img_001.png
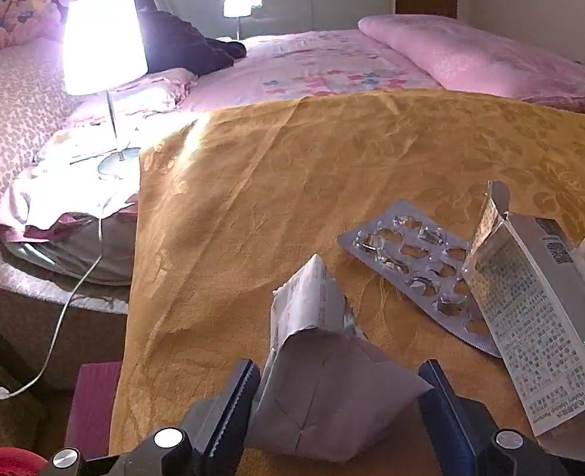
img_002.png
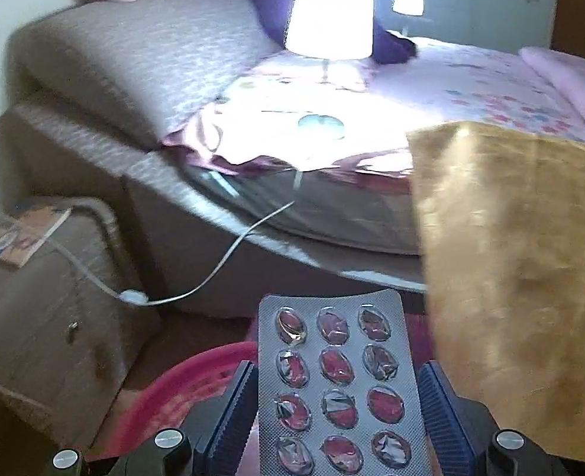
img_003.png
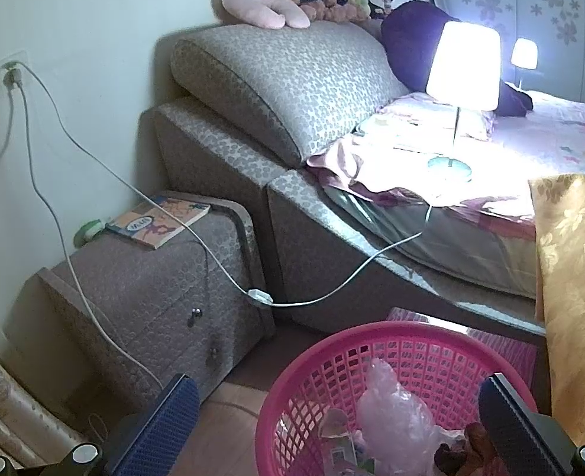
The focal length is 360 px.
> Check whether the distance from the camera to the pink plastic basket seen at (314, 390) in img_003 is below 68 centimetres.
yes
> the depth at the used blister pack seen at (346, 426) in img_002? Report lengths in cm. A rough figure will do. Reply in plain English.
The used blister pack seen at (346, 426) in img_002 sits about 10 centimetres away.
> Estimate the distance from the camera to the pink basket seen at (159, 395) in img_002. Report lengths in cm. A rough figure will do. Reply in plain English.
Approximately 23 centimetres.
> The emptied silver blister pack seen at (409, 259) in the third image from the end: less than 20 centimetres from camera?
yes
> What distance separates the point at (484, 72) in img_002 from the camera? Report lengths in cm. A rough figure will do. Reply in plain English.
The depth is 126 centimetres.
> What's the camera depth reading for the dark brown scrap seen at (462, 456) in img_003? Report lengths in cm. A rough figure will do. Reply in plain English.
I'd estimate 22 centimetres.
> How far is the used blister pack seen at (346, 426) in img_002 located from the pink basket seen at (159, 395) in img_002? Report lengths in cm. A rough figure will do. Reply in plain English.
It comes to 18 centimetres.
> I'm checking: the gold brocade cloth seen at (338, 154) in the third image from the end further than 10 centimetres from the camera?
yes
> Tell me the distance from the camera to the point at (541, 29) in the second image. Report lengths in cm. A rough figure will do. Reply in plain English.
Approximately 246 centimetres.
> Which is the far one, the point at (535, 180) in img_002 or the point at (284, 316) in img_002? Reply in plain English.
My answer is the point at (535, 180) in img_002.
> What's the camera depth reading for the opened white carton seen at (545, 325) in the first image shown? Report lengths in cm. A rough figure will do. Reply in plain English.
Approximately 10 centimetres.
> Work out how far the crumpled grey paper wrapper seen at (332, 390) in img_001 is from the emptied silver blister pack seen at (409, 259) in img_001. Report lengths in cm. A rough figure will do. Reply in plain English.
My estimate is 9 centimetres.
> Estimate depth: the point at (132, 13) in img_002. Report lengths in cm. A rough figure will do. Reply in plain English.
Somewhere near 80 centimetres.
